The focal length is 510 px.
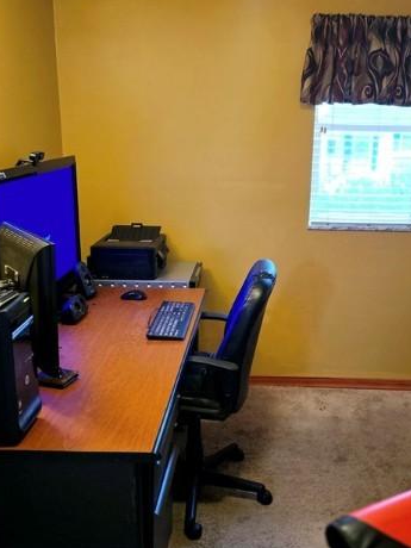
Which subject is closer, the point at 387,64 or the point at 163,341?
the point at 163,341

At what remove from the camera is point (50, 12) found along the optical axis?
2.84 m

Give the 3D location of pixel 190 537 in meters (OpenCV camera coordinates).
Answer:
(-0.06, 1.04, 2.08)

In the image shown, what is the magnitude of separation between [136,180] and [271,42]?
1106 mm

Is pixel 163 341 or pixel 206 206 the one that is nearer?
pixel 163 341

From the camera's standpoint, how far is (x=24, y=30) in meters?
2.53

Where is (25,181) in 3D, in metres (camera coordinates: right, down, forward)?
(-0.67, -0.35, 2.00)

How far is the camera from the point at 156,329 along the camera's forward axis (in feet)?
6.82

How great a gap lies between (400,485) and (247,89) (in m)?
2.21

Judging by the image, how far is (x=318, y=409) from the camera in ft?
9.82

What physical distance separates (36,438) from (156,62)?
2226 mm

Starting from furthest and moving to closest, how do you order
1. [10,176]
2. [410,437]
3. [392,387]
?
[392,387], [410,437], [10,176]

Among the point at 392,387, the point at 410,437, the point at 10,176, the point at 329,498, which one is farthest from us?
the point at 392,387

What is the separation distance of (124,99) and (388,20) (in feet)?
5.04

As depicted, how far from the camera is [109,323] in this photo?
2.23 m

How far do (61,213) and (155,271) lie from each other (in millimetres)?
602

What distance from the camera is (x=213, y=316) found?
8.12 ft

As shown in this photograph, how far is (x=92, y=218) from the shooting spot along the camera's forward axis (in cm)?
319

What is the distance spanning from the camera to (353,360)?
10.7 ft

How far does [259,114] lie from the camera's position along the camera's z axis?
2.93 meters

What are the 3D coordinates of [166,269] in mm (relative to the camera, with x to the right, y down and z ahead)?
(-217, -26, 2940)

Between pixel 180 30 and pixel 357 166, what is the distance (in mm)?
1273
